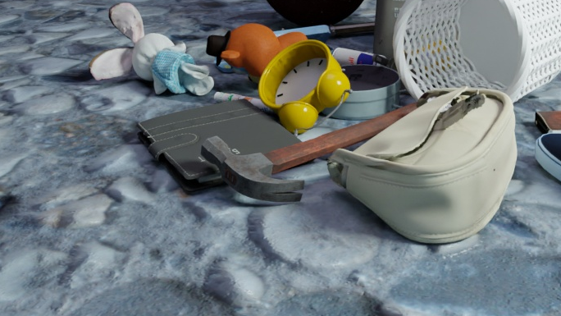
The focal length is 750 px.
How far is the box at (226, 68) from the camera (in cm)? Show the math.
Endpoints: (217, 68), (330, 27)
True size ≈ 20.7 cm
Apparent size = √((330 − 217)² + (68 − 27)²) = 120 px
Distance from the camera = focal length × true size ÷ apparent size = 750 × 20.7 ÷ 120 = 129.4 cm
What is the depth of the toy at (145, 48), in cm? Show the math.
Endpoints: (92, 59), (213, 88)
True size ≈ 19.5 cm
Apparent size = √((213 − 92)² + (88 − 59)²) = 124 px
Distance from the camera = focal length × true size ÷ apparent size = 750 × 19.5 ÷ 124 = 117.9 cm
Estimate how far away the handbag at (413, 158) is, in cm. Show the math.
Endpoints: (327, 163), (516, 163)
True size ≈ 20.2 cm
Apparent size = 516 − 327 = 189 px
Distance from the camera = focal length × true size ÷ apparent size = 750 × 20.2 ÷ 189 = 80.2 cm
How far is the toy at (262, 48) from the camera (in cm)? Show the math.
Endpoints: (206, 53), (307, 38)
True size ≈ 15.6 cm
Apparent size = √((307 − 206)² + (53 − 38)²) = 102 px
Distance from the camera = focal length × true size ÷ apparent size = 750 × 15.6 ÷ 102 = 114.7 cm
